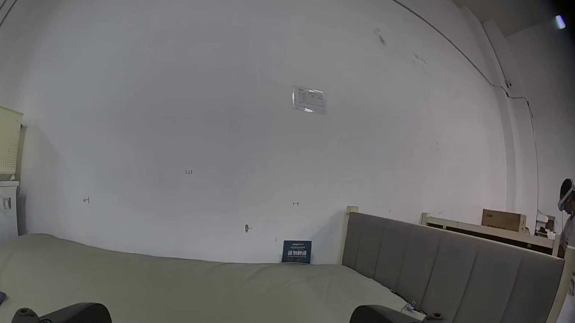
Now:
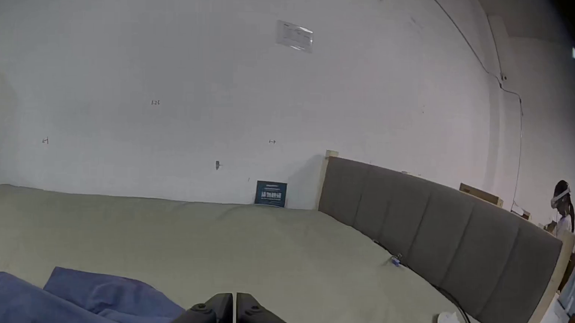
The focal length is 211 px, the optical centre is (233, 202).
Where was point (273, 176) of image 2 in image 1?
[298, 235]
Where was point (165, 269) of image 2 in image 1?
out of view
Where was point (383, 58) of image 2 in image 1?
[392, 105]
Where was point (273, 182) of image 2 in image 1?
[299, 240]
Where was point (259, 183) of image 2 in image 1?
[285, 243]
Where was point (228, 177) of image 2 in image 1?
[256, 239]
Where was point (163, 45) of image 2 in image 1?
[192, 118]
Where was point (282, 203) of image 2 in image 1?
[308, 260]
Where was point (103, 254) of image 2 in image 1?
[149, 311]
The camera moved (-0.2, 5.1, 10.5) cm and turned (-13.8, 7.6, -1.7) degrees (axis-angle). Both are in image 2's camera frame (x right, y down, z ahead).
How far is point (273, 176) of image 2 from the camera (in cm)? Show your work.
In image 1: (298, 235)
Lens distortion: small
Corrected for the turn = (298, 235) rotated by (13.8, -7.6, 1.7) degrees = (268, 185)
Disparity in y = 185 − 176 = 9 px, too small to triangulate
Estimated depth ≈ 111.7 cm
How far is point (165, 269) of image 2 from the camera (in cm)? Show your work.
In image 1: out of view, so can't triangulate
Estimated depth ≈ 45.4 cm
